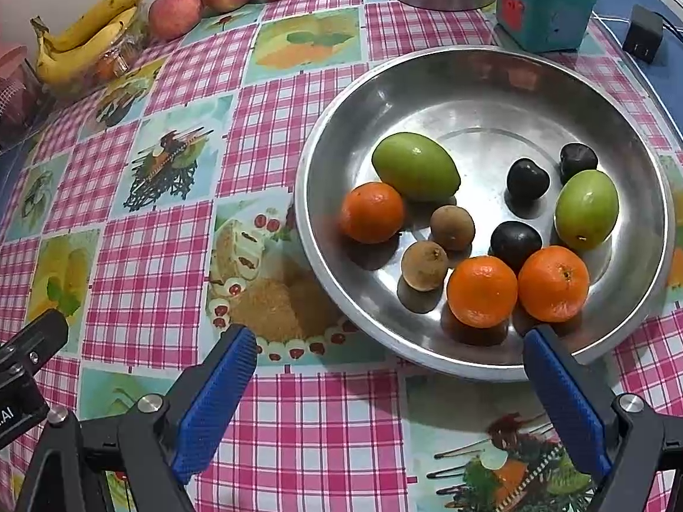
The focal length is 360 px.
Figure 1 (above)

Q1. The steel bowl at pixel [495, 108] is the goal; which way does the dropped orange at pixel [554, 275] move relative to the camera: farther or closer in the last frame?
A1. Farther

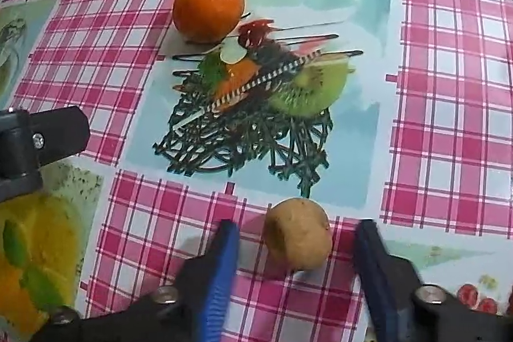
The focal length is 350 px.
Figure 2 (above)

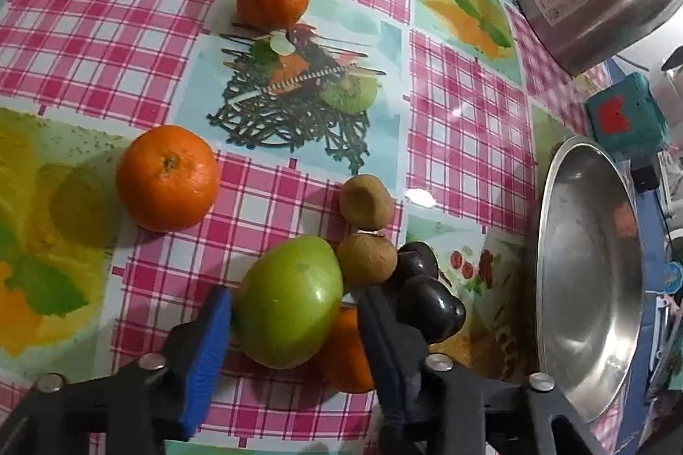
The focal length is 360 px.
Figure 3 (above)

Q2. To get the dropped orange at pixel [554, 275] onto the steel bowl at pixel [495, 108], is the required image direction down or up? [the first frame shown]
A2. Up

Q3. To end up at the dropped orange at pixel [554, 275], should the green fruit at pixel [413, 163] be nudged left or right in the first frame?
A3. Right

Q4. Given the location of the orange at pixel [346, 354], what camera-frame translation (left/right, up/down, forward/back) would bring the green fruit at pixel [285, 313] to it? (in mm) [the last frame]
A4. 23 mm to the right, then 20 mm down, then 9 mm forward

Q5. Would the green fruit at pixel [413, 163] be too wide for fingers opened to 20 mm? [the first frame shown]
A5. Yes

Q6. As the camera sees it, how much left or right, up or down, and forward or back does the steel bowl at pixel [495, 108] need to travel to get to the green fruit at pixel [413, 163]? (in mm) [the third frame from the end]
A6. 68 mm to the left, then 57 mm down, then 56 mm back

